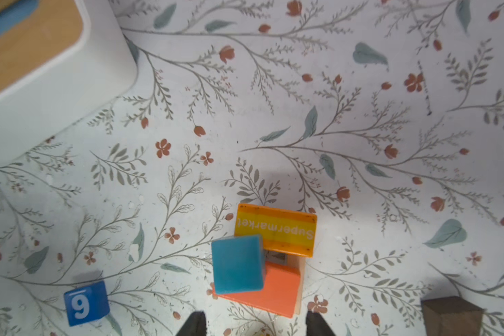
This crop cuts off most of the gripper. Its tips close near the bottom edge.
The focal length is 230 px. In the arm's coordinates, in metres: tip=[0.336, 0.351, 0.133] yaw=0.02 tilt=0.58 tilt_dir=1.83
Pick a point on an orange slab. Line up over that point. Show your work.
Orange slab: pixel (271, 297)
Where the gripper would land: (268, 281)
Gap right in the image ≈ 0.002 m
Gap up in the image ≈ -0.011 m
Image right, in the arm's axes = (cos(yaw), sin(yaw)) = (cos(0.02), sin(0.02)) = (1.000, 0.020)
Image up, in the arm's axes = (-sin(yaw), cos(yaw)) = (-0.020, 1.000)
Move = gap right × image right + gap up × image up = 0.002 × (1.000, 0.020) + (-0.011) × (-0.020, 1.000) = (0.002, -0.011) m
New position = tip + move = (0.336, 0.351) + (0.002, -0.011) = (0.338, 0.340) m
Distance to move = √(0.002² + (-0.011)²) = 0.011 m
Already lined up (within 0.02 m)? 0.011 < 0.02, so yes
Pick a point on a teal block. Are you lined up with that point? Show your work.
Teal block: pixel (238, 263)
Where the gripper would land: (268, 281)
Gap right in the image ≈ -0.016 m
Gap up in the image ≈ 0.016 m
Image right, in the arm's axes = (cos(yaw), sin(yaw)) = (cos(0.02), sin(0.02)) = (1.000, 0.020)
Image up, in the arm's axes = (-sin(yaw), cos(yaw)) = (-0.020, 1.000)
Move = gap right × image right + gap up × image up = -0.016 × (1.000, 0.020) + 0.016 × (-0.020, 1.000) = (-0.016, 0.016) m
New position = tip + move = (0.336, 0.351) + (-0.016, 0.016) = (0.320, 0.367) m
Distance to move = √((-0.016)² + 0.016²) = 0.023 m
Lined up (within 0.02 m)? 0.023 ≥ 0.02, so no
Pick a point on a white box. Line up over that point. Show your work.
White box: pixel (37, 102)
Where the gripper would land: (268, 281)
Gap right in the image ≈ -0.195 m
Gap up in the image ≈ 0.133 m
Image right, in the arm's axes = (cos(yaw), sin(yaw)) = (cos(0.02), sin(0.02)) = (1.000, 0.020)
Image up, in the arm's axes = (-sin(yaw), cos(yaw)) = (-0.020, 1.000)
Move = gap right × image right + gap up × image up = -0.195 × (1.000, 0.020) + 0.133 × (-0.020, 1.000) = (-0.198, 0.129) m
New position = tip + move = (0.336, 0.351) + (-0.198, 0.129) = (0.138, 0.480) m
Distance to move = √((-0.198)² + 0.129²) = 0.236 m
Already lined up (within 0.02 m)? 0.236 ≥ 0.02, so no
